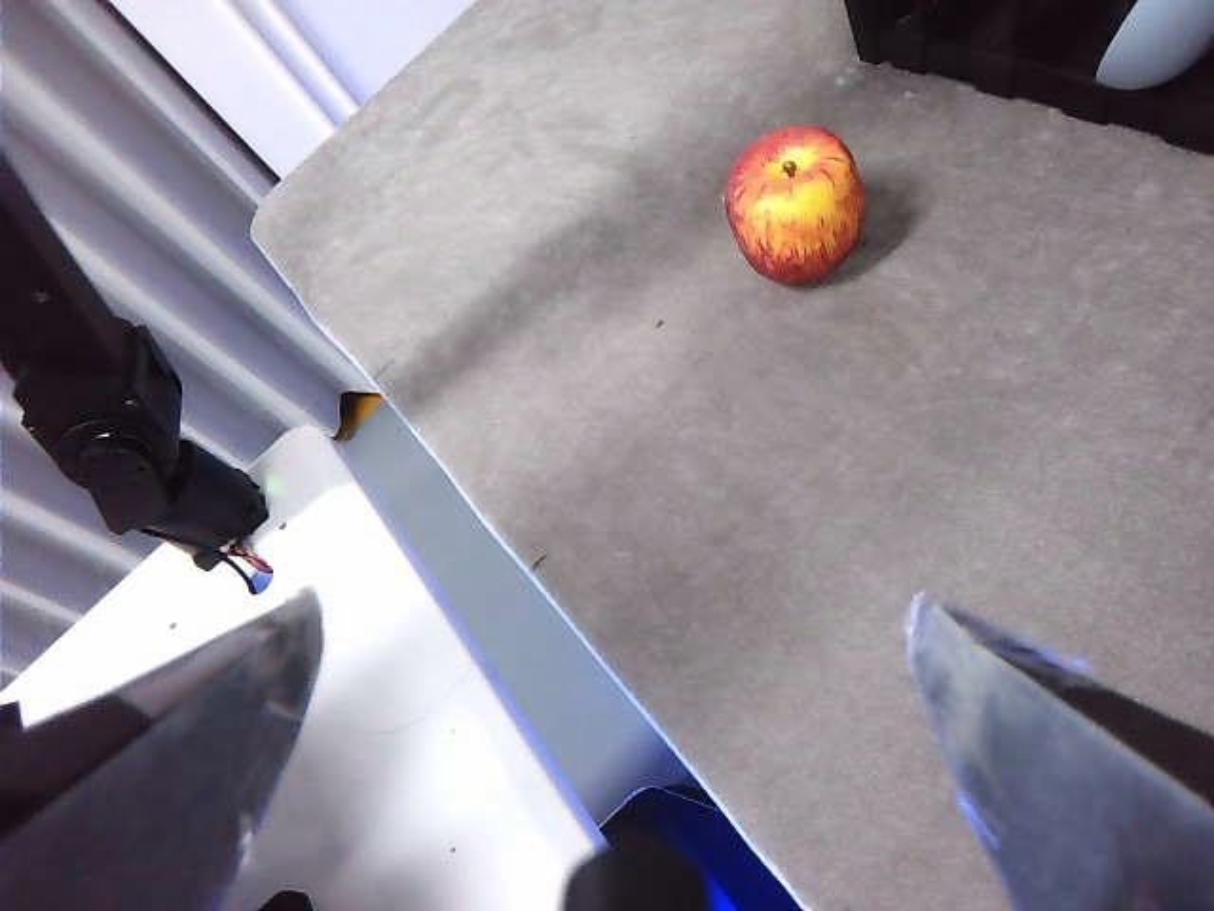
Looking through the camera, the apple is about forty-two centimetres away.
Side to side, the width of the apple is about seven centimetres.
